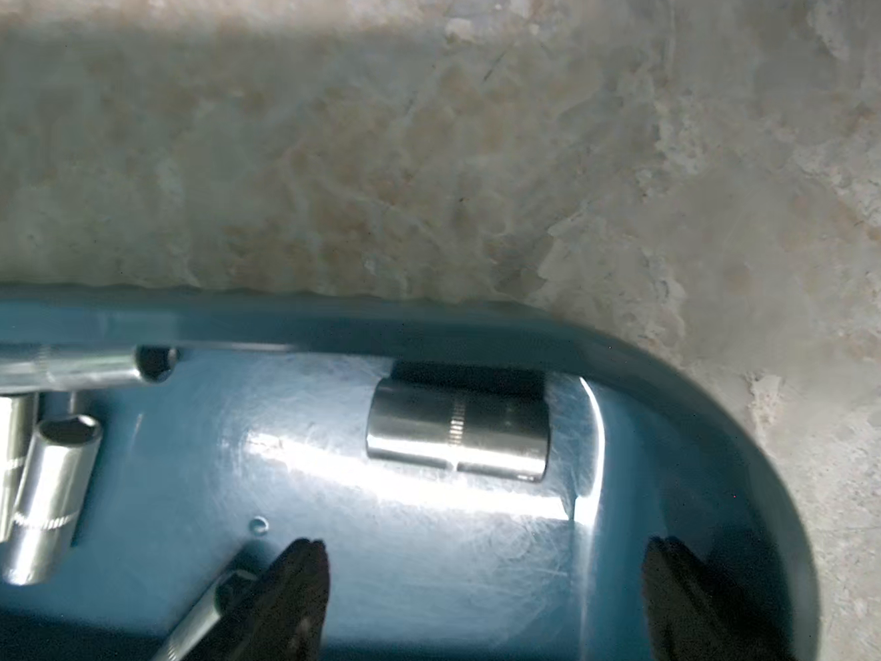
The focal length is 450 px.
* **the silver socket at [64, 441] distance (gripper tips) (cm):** 12.2
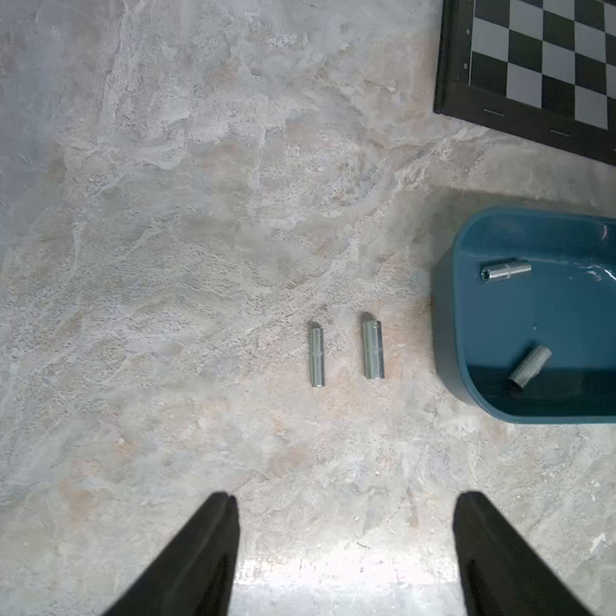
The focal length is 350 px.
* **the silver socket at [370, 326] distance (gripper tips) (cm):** 21.1
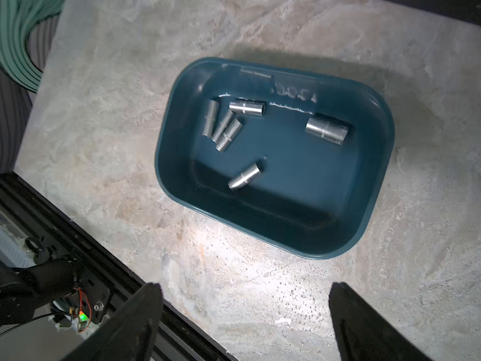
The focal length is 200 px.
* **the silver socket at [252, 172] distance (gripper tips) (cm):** 17.9
